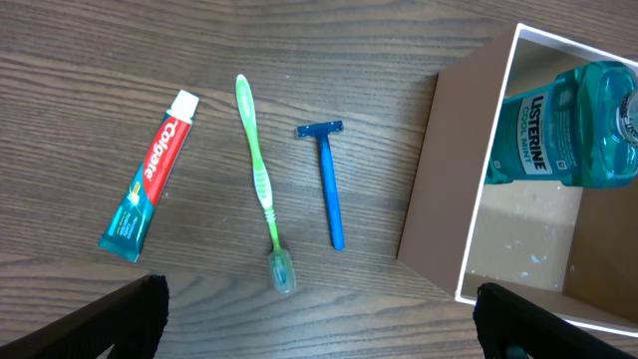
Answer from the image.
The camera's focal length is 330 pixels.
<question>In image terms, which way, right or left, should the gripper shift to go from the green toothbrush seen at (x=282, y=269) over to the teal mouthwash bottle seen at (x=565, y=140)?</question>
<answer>right</answer>
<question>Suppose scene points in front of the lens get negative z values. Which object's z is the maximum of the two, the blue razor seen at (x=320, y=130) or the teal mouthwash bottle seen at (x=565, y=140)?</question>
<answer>the teal mouthwash bottle</answer>
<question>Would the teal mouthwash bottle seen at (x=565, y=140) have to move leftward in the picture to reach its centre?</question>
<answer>yes</answer>
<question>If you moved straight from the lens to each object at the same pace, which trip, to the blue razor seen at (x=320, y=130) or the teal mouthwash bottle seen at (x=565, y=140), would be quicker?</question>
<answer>the teal mouthwash bottle</answer>
